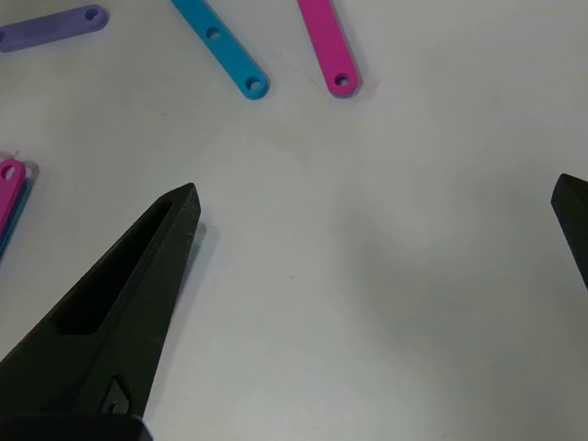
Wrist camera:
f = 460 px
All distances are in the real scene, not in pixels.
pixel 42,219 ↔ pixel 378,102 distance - 23 cm
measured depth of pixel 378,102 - 28 cm
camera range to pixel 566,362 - 23 cm
